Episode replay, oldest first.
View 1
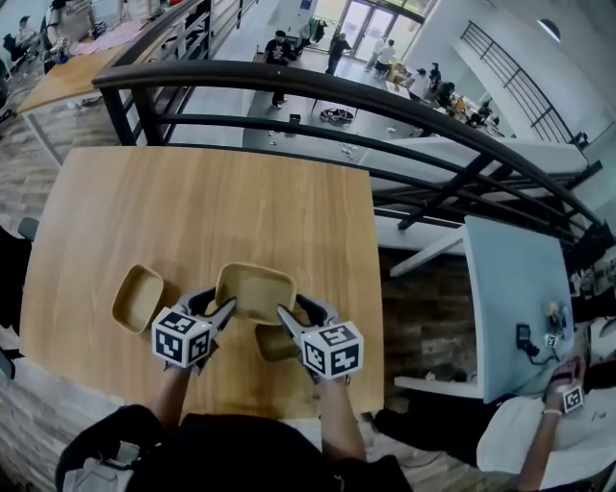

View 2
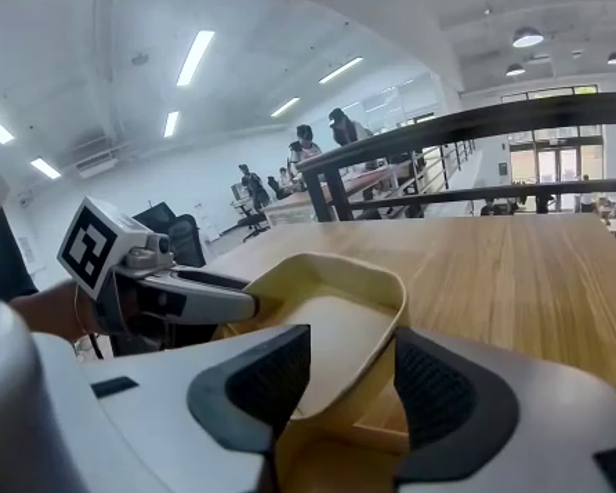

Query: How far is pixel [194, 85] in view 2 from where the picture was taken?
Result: ~3.53 meters
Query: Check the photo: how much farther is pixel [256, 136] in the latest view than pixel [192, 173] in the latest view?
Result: ~0.81 meters
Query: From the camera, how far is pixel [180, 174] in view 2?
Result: ~5.16 meters
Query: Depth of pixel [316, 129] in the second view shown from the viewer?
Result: ~5.85 meters
